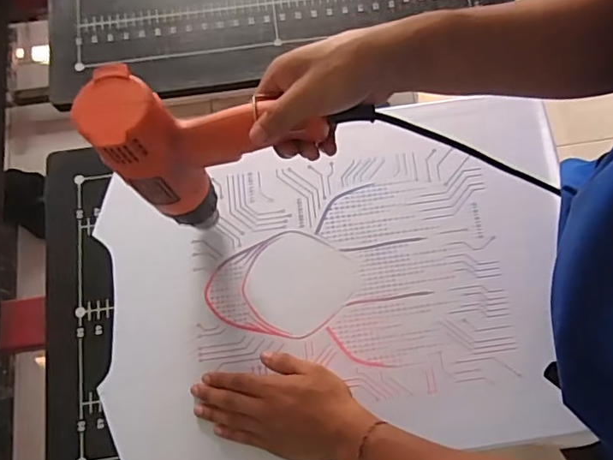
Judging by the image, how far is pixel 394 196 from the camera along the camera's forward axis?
62.0 cm

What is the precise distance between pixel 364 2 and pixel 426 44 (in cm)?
35.4

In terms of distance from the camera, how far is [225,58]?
2.326 ft

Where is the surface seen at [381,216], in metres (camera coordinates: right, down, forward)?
(0.088, -0.015, 0.614)

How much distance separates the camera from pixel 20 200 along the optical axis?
1640 mm

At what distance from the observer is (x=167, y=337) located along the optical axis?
1.940 feet

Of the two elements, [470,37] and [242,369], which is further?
[242,369]

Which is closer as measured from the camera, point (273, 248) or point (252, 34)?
point (273, 248)

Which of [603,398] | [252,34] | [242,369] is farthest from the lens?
[252,34]

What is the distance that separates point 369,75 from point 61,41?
0.517 m

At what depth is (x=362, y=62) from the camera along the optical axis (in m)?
0.398

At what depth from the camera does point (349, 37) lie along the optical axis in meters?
0.410

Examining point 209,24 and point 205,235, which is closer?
point 205,235

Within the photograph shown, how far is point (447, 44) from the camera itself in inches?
15.96

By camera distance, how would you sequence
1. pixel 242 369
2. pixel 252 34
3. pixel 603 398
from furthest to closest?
1. pixel 252 34
2. pixel 242 369
3. pixel 603 398

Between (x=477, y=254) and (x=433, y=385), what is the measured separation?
0.156 metres

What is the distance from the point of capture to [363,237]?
60.7 cm

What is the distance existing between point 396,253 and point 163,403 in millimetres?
301

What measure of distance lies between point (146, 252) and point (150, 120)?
0.808 feet

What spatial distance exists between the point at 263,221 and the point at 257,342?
141mm

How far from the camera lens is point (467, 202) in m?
0.609

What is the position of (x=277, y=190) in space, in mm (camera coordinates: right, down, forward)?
(-32, -45, 638)

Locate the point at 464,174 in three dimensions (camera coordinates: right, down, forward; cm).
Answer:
(18.7, -6.5, 61.8)
